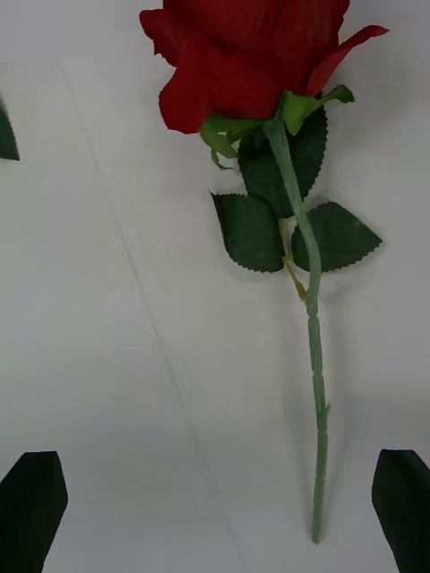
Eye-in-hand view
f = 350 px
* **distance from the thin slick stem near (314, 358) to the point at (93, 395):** 16 cm
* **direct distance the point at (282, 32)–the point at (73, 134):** 15 cm
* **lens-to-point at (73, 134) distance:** 21 cm
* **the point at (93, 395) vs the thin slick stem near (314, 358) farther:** The point at (93, 395)
